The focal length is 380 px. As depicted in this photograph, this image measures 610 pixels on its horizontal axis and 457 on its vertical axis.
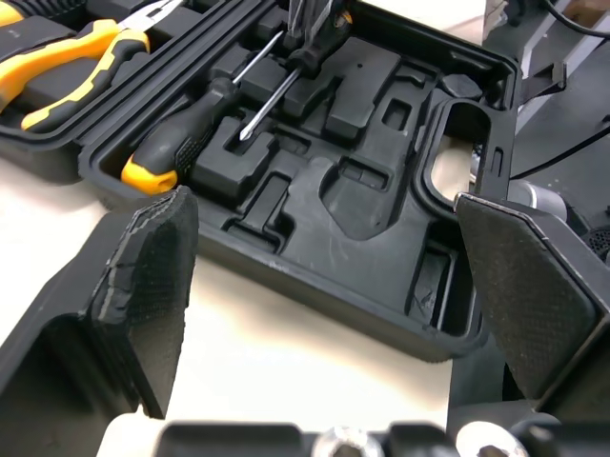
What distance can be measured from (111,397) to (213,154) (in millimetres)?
139

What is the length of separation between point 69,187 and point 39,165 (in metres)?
0.017

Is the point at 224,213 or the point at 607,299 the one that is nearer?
the point at 607,299

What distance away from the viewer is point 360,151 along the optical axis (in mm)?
219

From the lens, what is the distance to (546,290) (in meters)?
0.065

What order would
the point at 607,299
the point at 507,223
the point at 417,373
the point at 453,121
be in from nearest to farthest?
the point at 607,299 → the point at 507,223 → the point at 417,373 → the point at 453,121

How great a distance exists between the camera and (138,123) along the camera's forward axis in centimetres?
18.4

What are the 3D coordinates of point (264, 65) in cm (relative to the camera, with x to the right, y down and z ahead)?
(-2.5, -10.2, 23.3)

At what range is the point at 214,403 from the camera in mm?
135

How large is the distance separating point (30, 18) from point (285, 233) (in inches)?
8.16

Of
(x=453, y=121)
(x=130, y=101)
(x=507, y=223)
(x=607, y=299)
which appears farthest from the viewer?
(x=453, y=121)

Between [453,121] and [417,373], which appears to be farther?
[453,121]

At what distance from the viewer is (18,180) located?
0.175 meters

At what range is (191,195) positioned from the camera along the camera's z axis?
0.097 m

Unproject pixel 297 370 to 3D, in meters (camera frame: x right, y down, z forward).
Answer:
(-0.003, 0.056, 0.145)

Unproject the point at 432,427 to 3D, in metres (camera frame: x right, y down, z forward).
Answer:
(0.018, 0.028, 0.051)

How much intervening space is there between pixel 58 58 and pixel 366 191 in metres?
0.187

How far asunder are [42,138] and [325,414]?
0.172 metres

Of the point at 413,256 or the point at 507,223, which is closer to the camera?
the point at 507,223

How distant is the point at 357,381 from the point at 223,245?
7.6 cm

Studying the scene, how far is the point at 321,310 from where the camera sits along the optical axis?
15.8 centimetres

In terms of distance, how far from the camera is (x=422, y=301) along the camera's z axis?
168 millimetres

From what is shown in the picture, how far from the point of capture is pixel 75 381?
57mm
